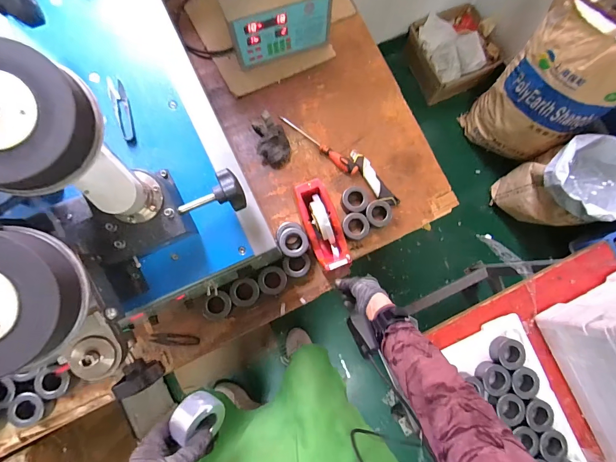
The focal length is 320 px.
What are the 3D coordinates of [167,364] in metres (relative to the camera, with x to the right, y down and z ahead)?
(-0.288, 0.278, 0.694)

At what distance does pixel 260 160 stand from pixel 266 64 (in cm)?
23.6

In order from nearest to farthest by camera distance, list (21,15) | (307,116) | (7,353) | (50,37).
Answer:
(7,353), (21,15), (50,37), (307,116)

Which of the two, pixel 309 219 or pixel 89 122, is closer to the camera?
pixel 89 122

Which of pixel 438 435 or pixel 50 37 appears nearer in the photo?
pixel 438 435

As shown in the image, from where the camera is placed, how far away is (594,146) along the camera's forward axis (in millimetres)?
1062

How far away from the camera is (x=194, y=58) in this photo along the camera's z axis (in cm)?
79.2

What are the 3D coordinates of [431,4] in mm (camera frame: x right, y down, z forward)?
(508, -925, 1286)

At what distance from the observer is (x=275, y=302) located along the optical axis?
2.358ft

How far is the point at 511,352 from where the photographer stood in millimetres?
640

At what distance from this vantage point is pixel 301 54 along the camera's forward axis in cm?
79.4

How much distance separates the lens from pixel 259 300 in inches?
28.27

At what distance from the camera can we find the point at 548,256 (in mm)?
1285

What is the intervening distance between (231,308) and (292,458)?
1.074ft

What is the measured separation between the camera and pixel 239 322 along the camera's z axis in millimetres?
717

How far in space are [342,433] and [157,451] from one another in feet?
0.832

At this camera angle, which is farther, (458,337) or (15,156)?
(458,337)

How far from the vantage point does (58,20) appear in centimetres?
53.8

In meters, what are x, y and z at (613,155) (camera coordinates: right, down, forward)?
(1.080, -0.267, 1.046)

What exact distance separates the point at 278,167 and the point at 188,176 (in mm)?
262

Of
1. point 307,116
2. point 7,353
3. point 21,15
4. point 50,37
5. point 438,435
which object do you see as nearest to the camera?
point 7,353

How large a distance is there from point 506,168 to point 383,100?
34.50 inches

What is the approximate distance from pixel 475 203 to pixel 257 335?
110.5 centimetres
